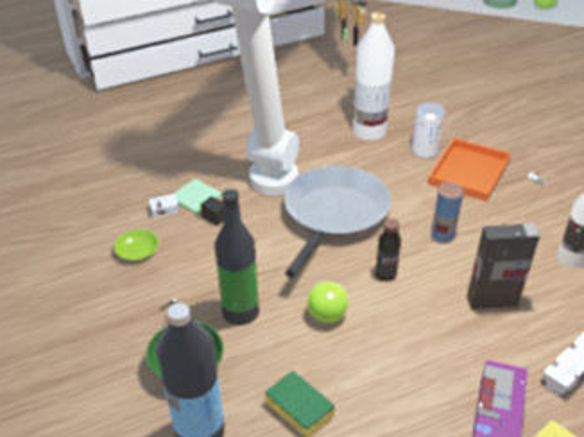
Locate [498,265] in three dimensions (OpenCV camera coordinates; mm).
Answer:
(389, 90, 1370)

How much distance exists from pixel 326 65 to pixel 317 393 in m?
1.209

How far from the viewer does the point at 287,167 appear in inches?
66.87

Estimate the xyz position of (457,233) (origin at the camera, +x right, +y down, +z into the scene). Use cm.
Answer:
(36.7, 3.5, 162.0)

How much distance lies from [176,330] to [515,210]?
950 millimetres

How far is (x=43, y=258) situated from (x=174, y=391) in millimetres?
628

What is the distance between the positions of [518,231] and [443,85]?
2.830 feet

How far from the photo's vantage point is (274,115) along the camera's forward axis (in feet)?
5.233

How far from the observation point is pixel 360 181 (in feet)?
5.672

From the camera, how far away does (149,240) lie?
63.07 inches

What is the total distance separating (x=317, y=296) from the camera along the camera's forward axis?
1.384 meters

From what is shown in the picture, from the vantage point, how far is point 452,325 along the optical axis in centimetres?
141.6

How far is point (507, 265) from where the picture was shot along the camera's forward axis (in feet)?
4.502

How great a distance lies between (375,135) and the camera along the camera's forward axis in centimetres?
189.2

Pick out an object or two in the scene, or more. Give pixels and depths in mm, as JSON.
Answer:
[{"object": "sponge", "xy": [300, 403], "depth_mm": 1238}, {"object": "pan", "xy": [334, 206], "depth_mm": 1690}, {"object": "can", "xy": [427, 129], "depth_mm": 1780}, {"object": "box", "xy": [502, 265], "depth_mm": 1371}]
